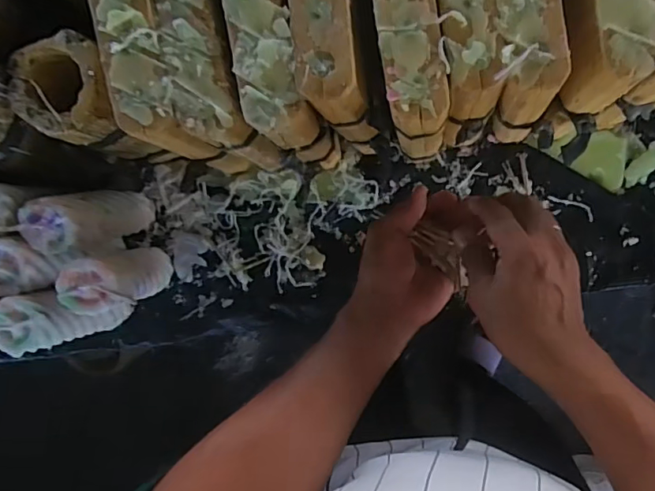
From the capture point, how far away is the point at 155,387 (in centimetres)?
151.6

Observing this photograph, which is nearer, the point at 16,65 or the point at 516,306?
the point at 516,306

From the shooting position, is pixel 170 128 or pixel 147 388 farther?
pixel 147 388

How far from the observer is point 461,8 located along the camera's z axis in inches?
14.61

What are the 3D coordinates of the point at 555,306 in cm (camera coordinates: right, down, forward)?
(16.6, 4.4, 34.7)

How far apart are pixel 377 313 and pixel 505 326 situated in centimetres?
11.0

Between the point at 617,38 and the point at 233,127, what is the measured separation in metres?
0.29

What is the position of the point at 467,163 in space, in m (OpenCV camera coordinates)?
(0.163, -0.093, 0.575)

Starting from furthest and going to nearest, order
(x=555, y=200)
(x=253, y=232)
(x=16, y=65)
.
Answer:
(x=253, y=232), (x=555, y=200), (x=16, y=65)

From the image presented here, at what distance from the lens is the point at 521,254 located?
0.35m

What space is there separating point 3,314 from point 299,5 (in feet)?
1.27

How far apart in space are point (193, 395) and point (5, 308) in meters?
1.07

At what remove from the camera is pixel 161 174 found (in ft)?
2.08

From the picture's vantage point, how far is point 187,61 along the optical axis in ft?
1.35

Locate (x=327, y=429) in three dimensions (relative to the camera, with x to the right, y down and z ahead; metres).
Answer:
(0.002, 0.143, 0.393)

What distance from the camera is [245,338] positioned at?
1.41m

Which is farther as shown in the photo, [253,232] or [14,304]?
[253,232]

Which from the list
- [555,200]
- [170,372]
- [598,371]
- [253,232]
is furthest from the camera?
[170,372]

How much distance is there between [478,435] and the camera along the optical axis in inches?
44.44

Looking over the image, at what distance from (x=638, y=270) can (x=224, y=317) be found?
484 millimetres

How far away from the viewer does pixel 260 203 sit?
0.62 meters

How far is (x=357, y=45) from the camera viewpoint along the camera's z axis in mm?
400

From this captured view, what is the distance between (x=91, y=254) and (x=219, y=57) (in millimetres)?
280
